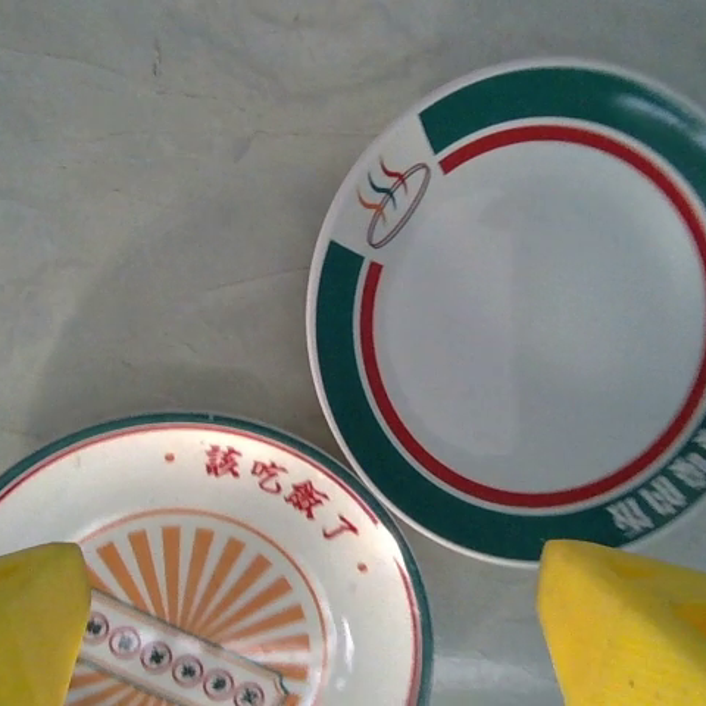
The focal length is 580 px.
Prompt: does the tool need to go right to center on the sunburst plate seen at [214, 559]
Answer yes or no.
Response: No

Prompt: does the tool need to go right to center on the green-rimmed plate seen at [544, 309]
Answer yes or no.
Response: Yes

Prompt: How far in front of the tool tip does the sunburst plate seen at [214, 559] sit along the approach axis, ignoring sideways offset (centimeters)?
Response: 9.1 cm

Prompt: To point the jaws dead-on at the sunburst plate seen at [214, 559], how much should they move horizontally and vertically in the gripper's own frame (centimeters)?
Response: Left: 3.5 cm, down: 9.0 cm

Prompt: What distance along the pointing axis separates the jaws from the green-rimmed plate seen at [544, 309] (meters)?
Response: 0.140 m

